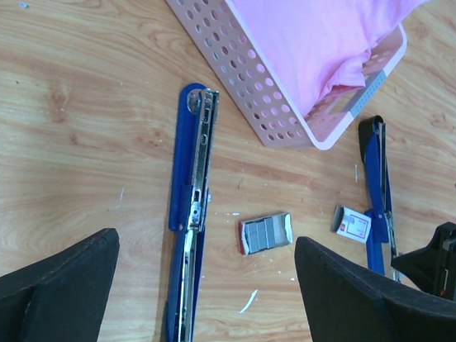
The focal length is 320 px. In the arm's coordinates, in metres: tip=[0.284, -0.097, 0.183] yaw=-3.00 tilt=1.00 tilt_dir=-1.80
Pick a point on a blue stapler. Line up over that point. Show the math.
Blue stapler: at (198, 101)
Spot straight below the gripper: (115, 223)
Gap right in the picture ~ 0.072 m
Gap up in the picture ~ 0.122 m
Picture right, in the arm's axes = (cos(yaw), sin(yaw)) = (cos(-3.00), sin(-3.00)) = (-0.990, -0.141)
Picture up, in the arm's axes = (-sin(yaw), cos(yaw)) = (0.141, -0.990)
Move = gap right * picture right + gap up * picture up = 0.072 * (-0.990, -0.141) + 0.122 * (0.141, -0.990) = (-0.054, -0.131) m
New position = tip + move = (0.284, -0.097) + (-0.054, -0.131) = (0.230, -0.228) m
Length of the move = sqrt((-0.054)**2 + (-0.131)**2) = 0.142 m
Lined up before the move (within 0.02 m)? 0.142 >= 0.02, so no
